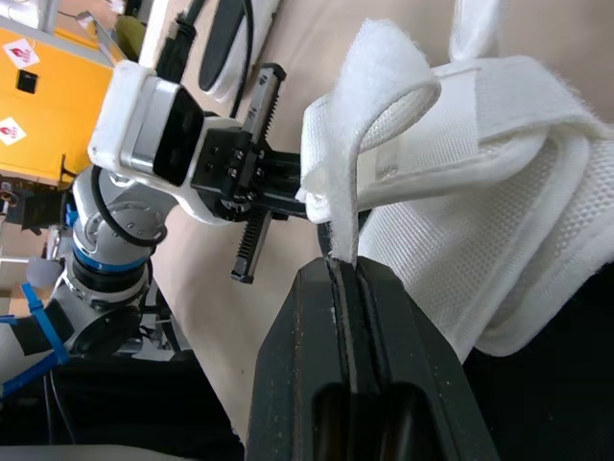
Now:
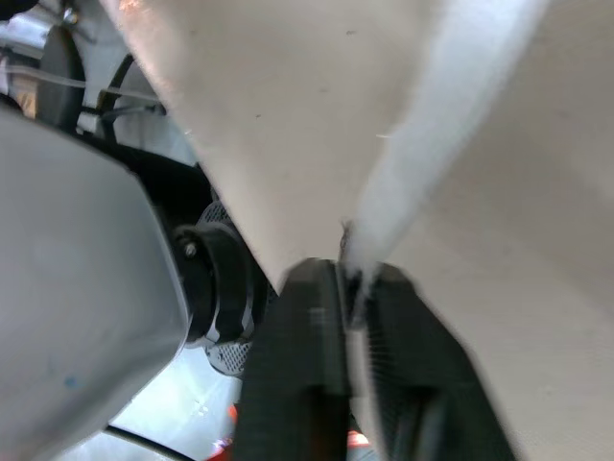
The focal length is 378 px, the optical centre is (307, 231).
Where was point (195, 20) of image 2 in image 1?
[236, 347]
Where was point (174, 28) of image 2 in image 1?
[223, 347]
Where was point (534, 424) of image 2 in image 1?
out of view
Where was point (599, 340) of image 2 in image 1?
out of view
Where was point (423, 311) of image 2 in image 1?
on the gripper
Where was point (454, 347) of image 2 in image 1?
on the gripper
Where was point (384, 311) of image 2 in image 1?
on the gripper
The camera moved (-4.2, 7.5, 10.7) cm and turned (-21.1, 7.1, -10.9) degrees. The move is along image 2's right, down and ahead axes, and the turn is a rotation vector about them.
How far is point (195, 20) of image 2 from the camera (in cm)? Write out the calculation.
Match in image 1: (236, 347)
Lens distortion: small
Corrected for the turn = (236, 347) rotated by (21.1, -7.1, 10.9) degrees = (182, 187)
Disparity in y = 187 - 20 = 167 px
Pixels from centre = 187 - 231 = -44 px
Depth = (focal length * move down - pixels from centre * move ahead) / disparity = (378 * 7.5 - (-44) * 10.7) / 167 = (2835 - (-470.8)) / 167 = 3305.8 / 167 = 19.8 cm
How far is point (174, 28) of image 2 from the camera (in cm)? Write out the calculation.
Match in image 1: (223, 347)
Lens distortion: small
Corrected for the turn = (223, 347) rotated by (21.1, -7.1, 10.9) degrees = (168, 184)
Disparity in y = 184 - 28 = 156 px
Pixels from centre = 184 - 231 = -47 px
Depth = (focal length * move down - pixels from centre * move ahead) / disparity = (378 * 7.5 - (-47) * 10.7) / 156 = (2835 - (-502.9)) / 156 = 3337.9 / 156 = 21.4 cm
